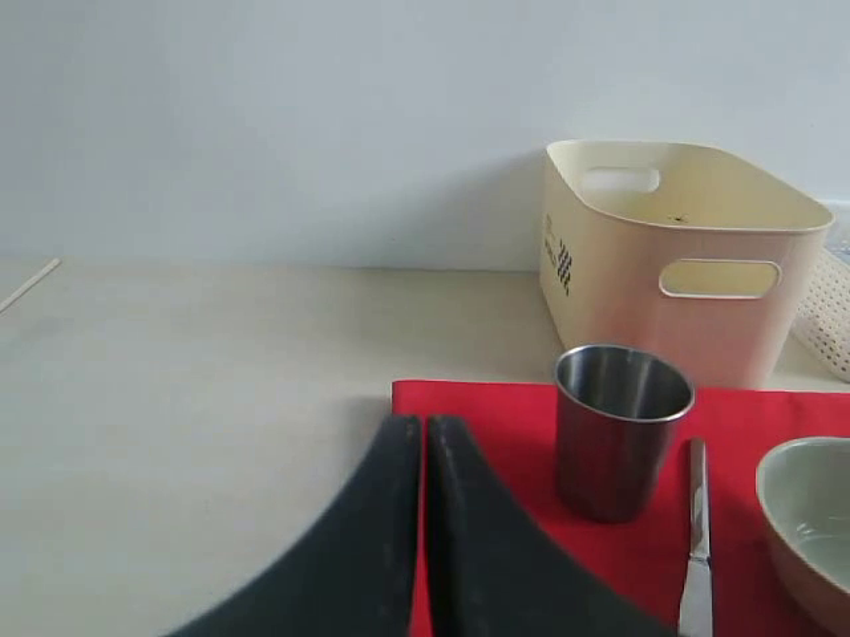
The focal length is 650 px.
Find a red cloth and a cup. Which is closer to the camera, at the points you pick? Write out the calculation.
Red cloth: pixel (639, 556), depth: about 35.8 cm
Cup: pixel (624, 398), depth: about 41.5 cm
Depths: 35.8 < 41.5
Answer: red cloth
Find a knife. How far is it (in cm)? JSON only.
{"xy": [695, 609], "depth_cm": 32.2}
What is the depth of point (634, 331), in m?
0.48
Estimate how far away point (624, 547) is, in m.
0.36
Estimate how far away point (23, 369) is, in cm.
51.4
